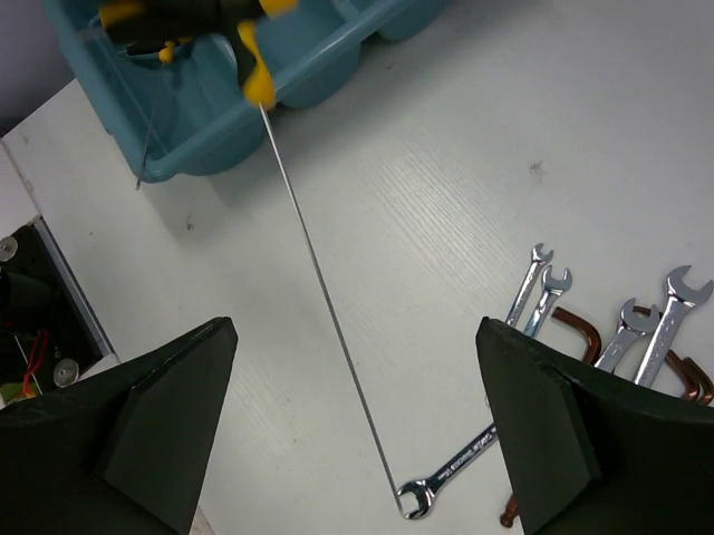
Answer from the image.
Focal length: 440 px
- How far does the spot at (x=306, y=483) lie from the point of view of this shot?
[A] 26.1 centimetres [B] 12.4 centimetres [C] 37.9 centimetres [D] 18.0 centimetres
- [C] 37.9 centimetres
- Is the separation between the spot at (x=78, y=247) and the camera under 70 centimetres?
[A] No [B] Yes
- [B] Yes
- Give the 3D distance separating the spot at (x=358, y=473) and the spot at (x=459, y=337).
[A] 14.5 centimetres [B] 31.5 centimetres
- [A] 14.5 centimetres
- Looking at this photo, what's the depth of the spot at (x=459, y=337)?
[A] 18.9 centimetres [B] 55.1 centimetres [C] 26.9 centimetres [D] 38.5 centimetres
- [D] 38.5 centimetres
